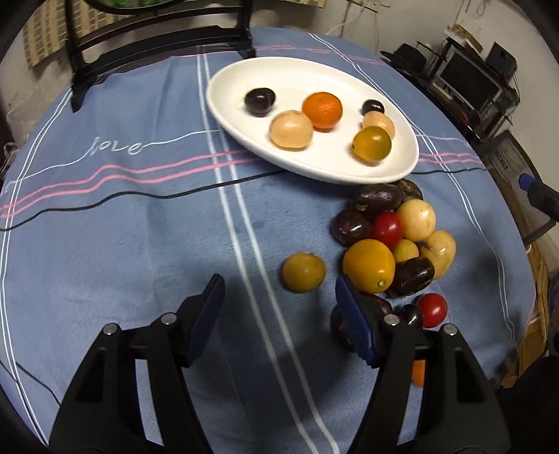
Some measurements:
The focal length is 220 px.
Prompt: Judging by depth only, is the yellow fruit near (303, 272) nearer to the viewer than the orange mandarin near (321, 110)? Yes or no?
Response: Yes

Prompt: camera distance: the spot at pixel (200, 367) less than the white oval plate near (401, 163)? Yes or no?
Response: Yes

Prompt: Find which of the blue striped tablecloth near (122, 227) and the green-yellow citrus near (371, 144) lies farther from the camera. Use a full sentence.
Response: Out of the blue striped tablecloth near (122, 227) and the green-yellow citrus near (371, 144), the one further from the camera is the green-yellow citrus.

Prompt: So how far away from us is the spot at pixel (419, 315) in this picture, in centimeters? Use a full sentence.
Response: The distance from the camera to the spot at pixel (419, 315) is 12.3 cm.

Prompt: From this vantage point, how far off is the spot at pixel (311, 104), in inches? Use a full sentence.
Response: From the viewpoint of this photo, the spot at pixel (311, 104) is 7.8 in away.

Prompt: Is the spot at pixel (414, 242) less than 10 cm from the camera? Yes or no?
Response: No

